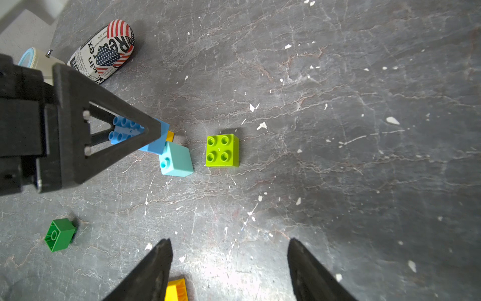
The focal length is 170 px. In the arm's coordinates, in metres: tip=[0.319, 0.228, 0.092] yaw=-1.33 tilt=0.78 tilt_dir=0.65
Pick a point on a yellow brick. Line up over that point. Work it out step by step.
Yellow brick: pixel (176, 289)
Going straight down, the gripper lands at: (262, 225)
Error right in the picture ≈ -0.088 m
Error up in the picture ≈ -0.062 m
Picture right, in the arm's axes = (cos(yaw), sin(yaw)) = (cos(-1.33), sin(-1.33)) = (0.238, -0.971)
Picture up, in the arm's axes = (-sin(yaw), cos(yaw)) = (0.971, 0.238)
Move = error right × picture right + error up × picture up = -0.088 × (0.238, -0.971) + (-0.062) × (0.971, 0.238) = (-0.081, 0.071) m
New position = tip + move = (0.319, 0.228) + (-0.081, 0.071) = (0.238, 0.299) m
Length of the move = √((-0.081)² + 0.071²) = 0.108 m
Lined up before the move (within 0.02 m)? 0.108 ≥ 0.02, so no
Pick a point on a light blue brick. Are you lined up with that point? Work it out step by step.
Light blue brick: pixel (176, 161)
Going straight down, the gripper lands at: (262, 225)
Error right in the picture ≈ -0.086 m
Error up in the picture ≈ 0.060 m
Picture right, in the arm's axes = (cos(yaw), sin(yaw)) = (cos(-1.33), sin(-1.33)) = (0.238, -0.971)
Picture up, in the arm's axes = (-sin(yaw), cos(yaw)) = (0.971, 0.238)
Move = error right × picture right + error up × picture up = -0.086 × (0.238, -0.971) + 0.060 × (0.971, 0.238) = (0.038, 0.098) m
New position = tip + move = (0.319, 0.228) + (0.038, 0.098) = (0.357, 0.326) m
Length of the move = √(0.038² + 0.098²) = 0.105 m
Lined up (within 0.02 m)? 0.105 ≥ 0.02, so no
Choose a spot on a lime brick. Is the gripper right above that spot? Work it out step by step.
Lime brick: pixel (223, 150)
Going straight down, the gripper lands at: (262, 225)
Error right in the picture ≈ -0.033 m
Error up in the picture ≈ 0.068 m
Picture right, in the arm's axes = (cos(yaw), sin(yaw)) = (cos(-1.33), sin(-1.33)) = (0.238, -0.971)
Picture up, in the arm's axes = (-sin(yaw), cos(yaw)) = (0.971, 0.238)
Move = error right × picture right + error up × picture up = -0.033 × (0.238, -0.971) + 0.068 × (0.971, 0.238) = (0.058, 0.048) m
New position = tip + move = (0.319, 0.228) + (0.058, 0.048) = (0.377, 0.276) m
Length of the move = √(0.058² + 0.048²) = 0.075 m
Lined up (within 0.02 m)? 0.075 ≥ 0.02, so no
